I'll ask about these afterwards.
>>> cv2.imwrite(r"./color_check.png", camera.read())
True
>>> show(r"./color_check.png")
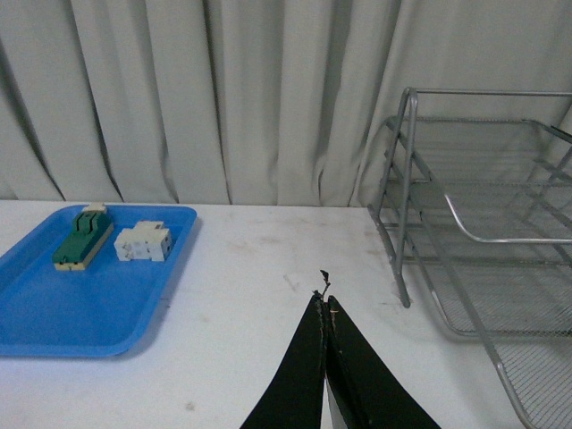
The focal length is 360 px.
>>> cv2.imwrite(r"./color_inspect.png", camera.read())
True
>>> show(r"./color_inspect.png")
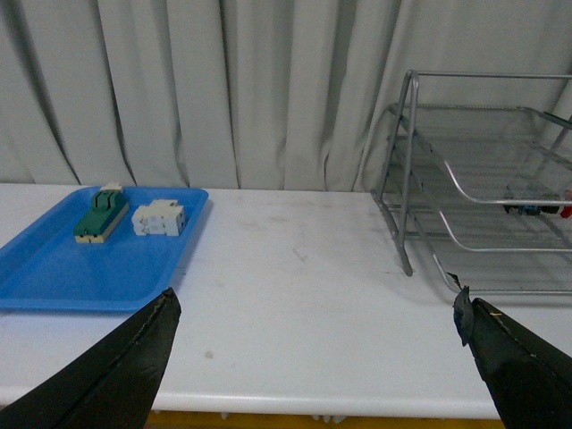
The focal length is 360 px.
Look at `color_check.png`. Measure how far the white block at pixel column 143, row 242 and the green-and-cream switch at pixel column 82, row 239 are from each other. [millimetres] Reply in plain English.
Close to 112 mm.

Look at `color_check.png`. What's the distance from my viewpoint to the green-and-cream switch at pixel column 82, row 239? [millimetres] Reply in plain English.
599 mm or so.

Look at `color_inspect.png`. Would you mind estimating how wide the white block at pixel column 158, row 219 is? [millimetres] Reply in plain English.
I'd put it at 90 mm.

